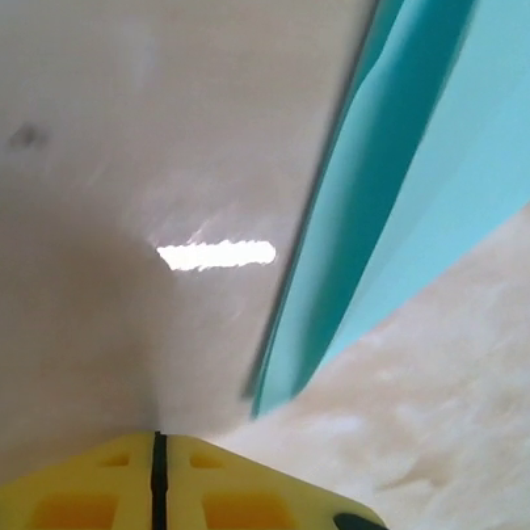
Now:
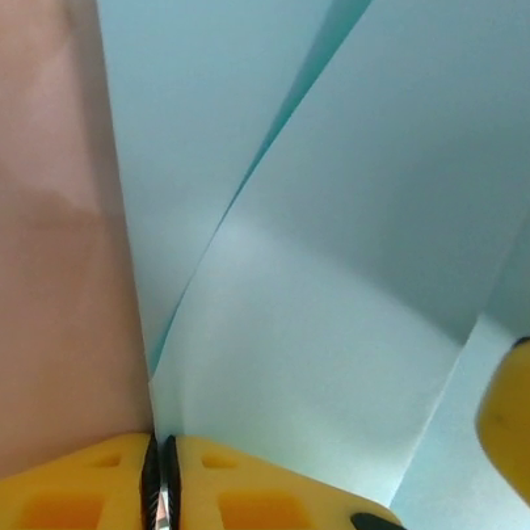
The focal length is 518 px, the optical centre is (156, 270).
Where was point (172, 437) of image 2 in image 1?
on the gripper
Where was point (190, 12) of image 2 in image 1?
out of view
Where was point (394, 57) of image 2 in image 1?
out of view
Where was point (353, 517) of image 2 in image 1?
on the gripper
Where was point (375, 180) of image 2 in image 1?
out of view
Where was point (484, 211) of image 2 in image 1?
out of view
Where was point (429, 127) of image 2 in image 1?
out of view
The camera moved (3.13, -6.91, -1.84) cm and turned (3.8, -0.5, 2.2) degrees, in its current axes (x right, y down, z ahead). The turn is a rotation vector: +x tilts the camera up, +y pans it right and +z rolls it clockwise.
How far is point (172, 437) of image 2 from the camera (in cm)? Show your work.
In image 1: it moves with the camera, so can't triangulate
Depth by eye: about 8.8 cm
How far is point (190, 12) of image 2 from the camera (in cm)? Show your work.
In image 1: out of view, so can't triangulate
Depth by eye: about 6.5 cm
